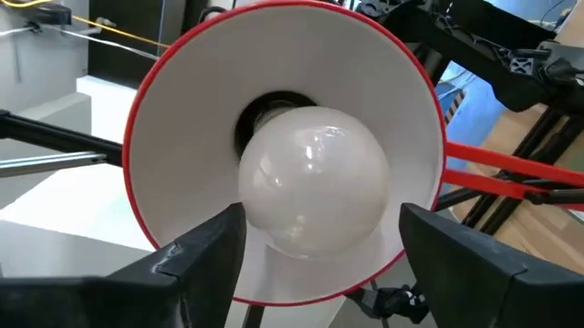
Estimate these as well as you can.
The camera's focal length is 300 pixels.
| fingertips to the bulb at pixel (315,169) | 1.8cm |
